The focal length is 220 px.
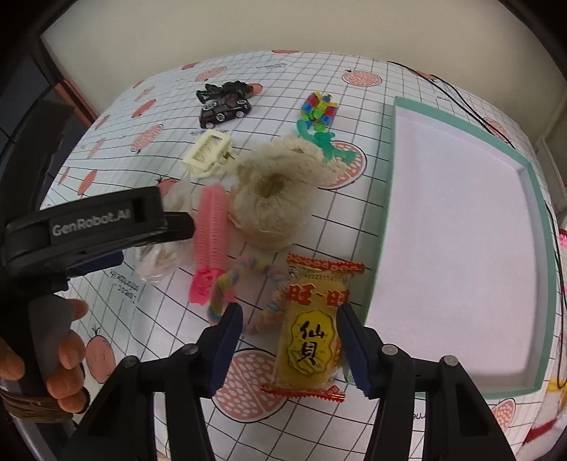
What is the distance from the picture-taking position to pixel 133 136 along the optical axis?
1.016 ft

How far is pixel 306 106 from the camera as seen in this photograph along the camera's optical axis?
0.193m

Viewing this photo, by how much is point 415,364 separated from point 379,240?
11.4 centimetres

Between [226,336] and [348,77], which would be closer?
[226,336]

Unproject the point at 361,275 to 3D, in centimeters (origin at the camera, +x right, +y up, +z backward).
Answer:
(5.8, -2.0, -16.2)

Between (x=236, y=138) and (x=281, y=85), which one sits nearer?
(x=236, y=138)

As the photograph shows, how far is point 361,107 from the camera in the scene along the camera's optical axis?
23.1cm

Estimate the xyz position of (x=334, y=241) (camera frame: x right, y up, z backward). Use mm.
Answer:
(39, 7, -175)

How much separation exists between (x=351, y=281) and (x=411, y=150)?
163 millimetres

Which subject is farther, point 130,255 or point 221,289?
point 130,255

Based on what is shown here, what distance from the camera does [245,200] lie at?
172mm

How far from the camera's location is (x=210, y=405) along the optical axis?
141mm

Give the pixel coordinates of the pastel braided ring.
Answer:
(248, 280)

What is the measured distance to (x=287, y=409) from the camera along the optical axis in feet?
0.440

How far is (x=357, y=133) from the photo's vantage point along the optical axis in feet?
0.704

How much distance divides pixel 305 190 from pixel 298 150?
0.044 metres

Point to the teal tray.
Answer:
(456,122)

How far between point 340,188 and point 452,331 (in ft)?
0.532

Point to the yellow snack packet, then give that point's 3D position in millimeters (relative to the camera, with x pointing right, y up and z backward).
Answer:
(311, 337), at (15, -54, -128)

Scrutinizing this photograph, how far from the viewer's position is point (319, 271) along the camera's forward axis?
150 mm
